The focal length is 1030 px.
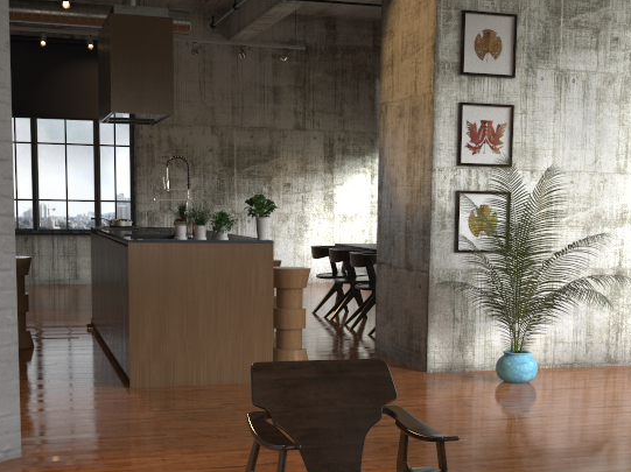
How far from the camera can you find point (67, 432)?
7.05 metres

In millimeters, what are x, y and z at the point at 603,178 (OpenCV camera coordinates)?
(2852, -565, 10228)

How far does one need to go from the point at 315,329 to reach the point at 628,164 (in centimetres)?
463

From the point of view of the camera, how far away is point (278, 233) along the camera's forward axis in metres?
20.8

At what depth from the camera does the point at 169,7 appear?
66.0 feet

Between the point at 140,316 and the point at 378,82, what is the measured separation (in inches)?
526

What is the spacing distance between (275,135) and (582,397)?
513 inches

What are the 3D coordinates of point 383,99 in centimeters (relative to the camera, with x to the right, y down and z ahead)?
(71, -142, 1103)

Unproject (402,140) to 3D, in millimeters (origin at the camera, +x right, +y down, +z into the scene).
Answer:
(878, -947, 10460)

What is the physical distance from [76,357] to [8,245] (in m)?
4.45

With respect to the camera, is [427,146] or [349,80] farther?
[349,80]

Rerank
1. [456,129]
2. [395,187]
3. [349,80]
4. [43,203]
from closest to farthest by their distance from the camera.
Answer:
[456,129]
[395,187]
[43,203]
[349,80]

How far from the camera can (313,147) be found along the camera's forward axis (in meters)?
21.0

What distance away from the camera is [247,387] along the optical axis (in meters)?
8.88

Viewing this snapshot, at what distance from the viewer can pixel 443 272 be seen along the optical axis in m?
9.79

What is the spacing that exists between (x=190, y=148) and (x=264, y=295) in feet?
38.1

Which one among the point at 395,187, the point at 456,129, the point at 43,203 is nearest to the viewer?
the point at 456,129

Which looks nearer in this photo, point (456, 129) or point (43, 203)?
point (456, 129)

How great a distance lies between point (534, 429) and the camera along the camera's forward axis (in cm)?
727

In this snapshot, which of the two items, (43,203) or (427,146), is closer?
(427,146)

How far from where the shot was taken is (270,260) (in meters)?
9.09

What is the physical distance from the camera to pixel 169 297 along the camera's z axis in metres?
8.86

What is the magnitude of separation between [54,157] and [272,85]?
4393mm
